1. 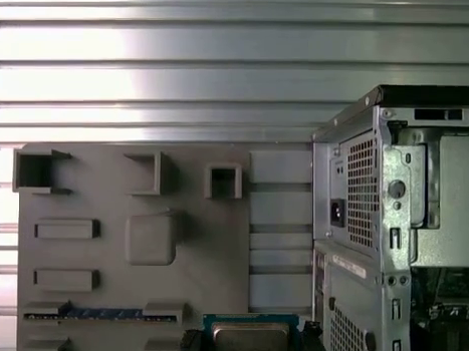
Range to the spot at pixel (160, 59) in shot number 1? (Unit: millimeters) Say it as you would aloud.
three hundred ninety millimetres

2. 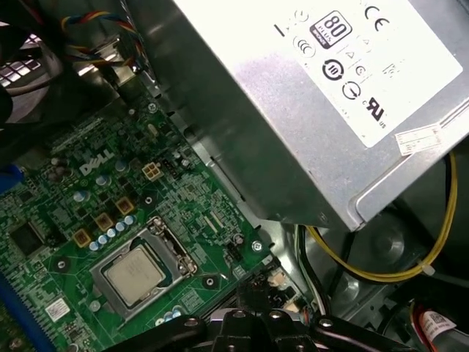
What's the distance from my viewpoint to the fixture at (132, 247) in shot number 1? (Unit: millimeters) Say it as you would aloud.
two hundred thirty-five millimetres

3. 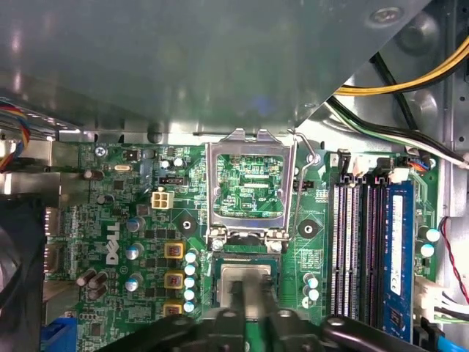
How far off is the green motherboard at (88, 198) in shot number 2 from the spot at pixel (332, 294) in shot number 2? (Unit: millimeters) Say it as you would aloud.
two hundred millimetres

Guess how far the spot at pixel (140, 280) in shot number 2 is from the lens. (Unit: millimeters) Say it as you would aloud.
two hundred three millimetres

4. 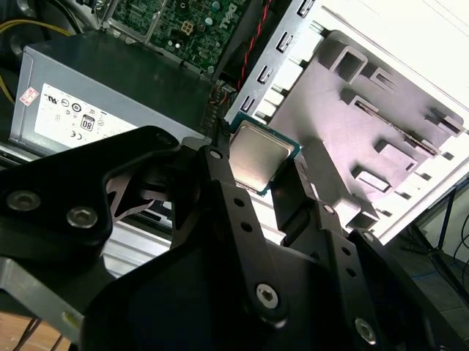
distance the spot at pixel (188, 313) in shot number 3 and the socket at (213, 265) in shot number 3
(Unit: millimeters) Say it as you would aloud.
thirty-two millimetres

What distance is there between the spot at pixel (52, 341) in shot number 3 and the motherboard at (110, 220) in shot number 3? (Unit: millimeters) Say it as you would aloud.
seventy-one millimetres

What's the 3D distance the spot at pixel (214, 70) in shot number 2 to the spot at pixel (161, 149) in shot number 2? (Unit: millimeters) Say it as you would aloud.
one hundred thirty-six millimetres

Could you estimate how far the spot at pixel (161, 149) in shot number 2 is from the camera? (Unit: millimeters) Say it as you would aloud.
two hundred twenty millimetres

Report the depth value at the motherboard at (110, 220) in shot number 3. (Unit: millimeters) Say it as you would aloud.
one hundred eighty-two millimetres

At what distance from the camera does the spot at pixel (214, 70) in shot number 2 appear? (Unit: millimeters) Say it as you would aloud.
ninety-three millimetres

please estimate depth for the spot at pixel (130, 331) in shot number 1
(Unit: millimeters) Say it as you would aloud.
three hundred sixty-seven millimetres

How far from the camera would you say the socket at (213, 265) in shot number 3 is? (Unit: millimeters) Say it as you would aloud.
one hundred seventy-seven millimetres

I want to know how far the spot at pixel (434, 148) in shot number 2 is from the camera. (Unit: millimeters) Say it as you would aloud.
eighty-seven millimetres

